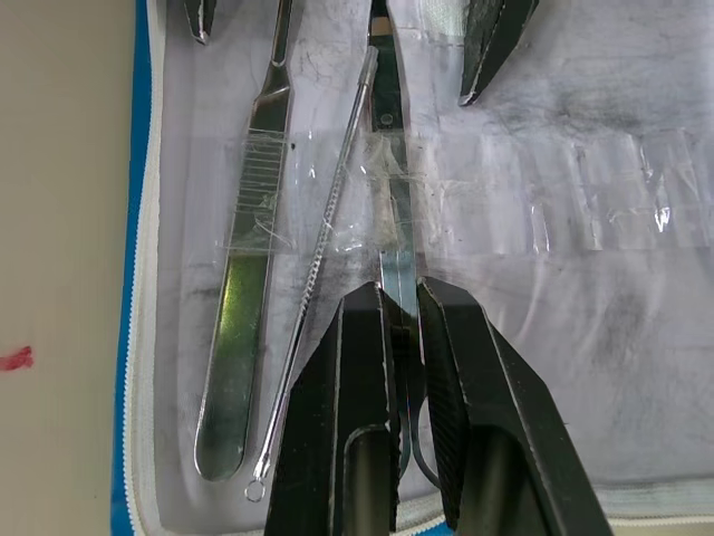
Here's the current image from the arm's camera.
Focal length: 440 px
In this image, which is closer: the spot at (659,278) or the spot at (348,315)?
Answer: spot at (348,315)
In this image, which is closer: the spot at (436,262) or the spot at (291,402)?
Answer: spot at (291,402)
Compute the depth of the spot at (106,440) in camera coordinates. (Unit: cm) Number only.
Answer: 11.1
